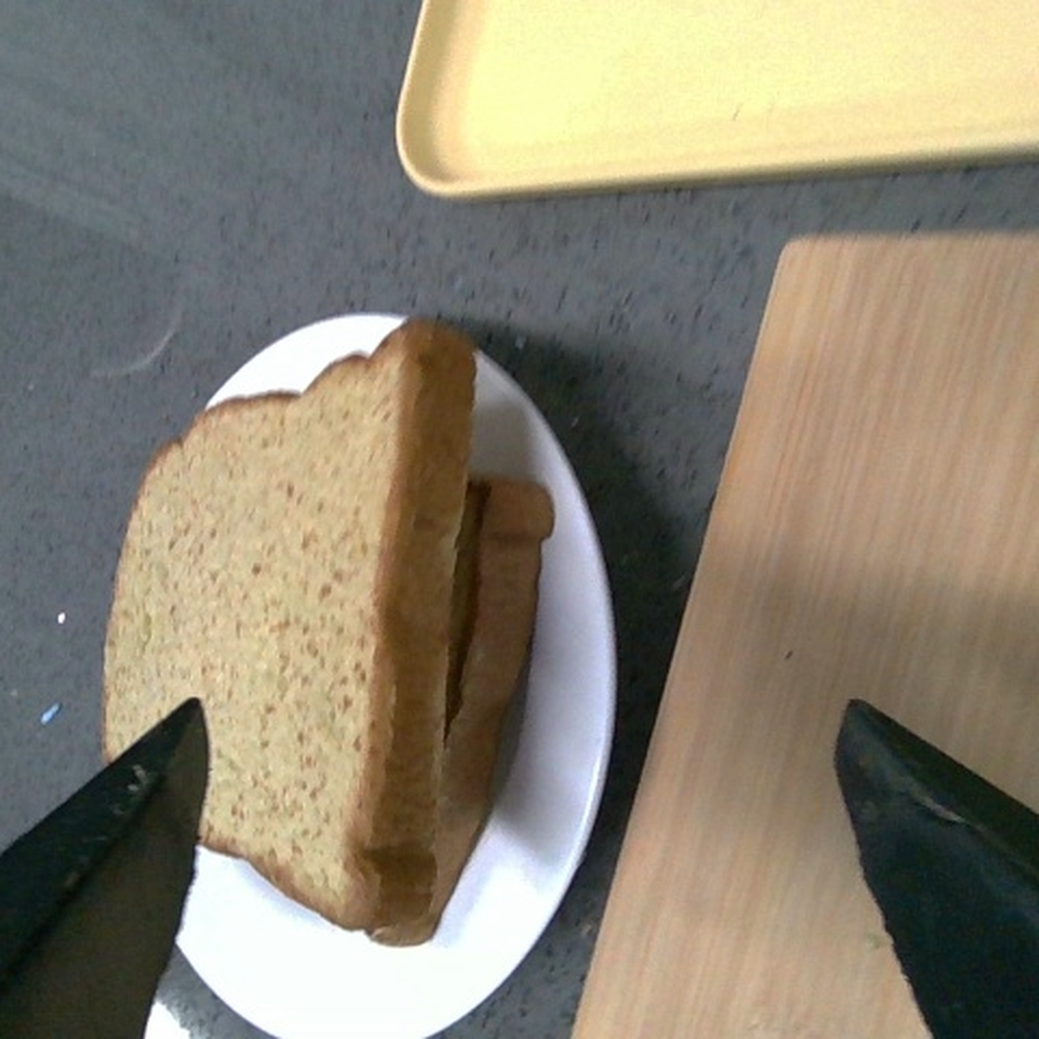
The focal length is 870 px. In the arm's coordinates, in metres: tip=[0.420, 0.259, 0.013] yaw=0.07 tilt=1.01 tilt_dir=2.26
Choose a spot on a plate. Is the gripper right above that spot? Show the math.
Plate: at (306, 979)
Where the gripper would land: (782, 731)
Offset right in the picture ≈ -0.130 m
Offset up in the picture ≈ -0.065 m
Picture right, in the arm's axes = (cos(yaw), sin(yaw)) = (cos(0.07), sin(0.07)) = (0.998, 0.070)
Picture up, in the arm's axes = (-sin(yaw), cos(yaw)) = (-0.070, 0.998)
Move = offset right * picture right + offset up * picture up = -0.130 * (0.998, 0.070) + (-0.065) * (-0.070, 0.998) = (-0.125, -0.074) m
Goal = tip + move = (0.420, 0.259) + (-0.125, -0.074) = (0.295, 0.185) m
Distance to move = sqrt((-0.125)^2 + (-0.074)^2) = 0.145 m
Lined up (within 0.02 m)? 0.145 >= 0.02, so no
